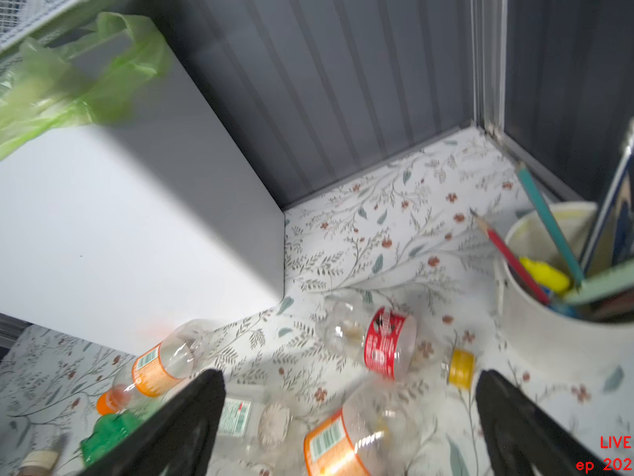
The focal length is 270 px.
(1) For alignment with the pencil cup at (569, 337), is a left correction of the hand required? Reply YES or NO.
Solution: NO.
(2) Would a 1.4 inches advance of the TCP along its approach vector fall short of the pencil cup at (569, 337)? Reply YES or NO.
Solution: YES.
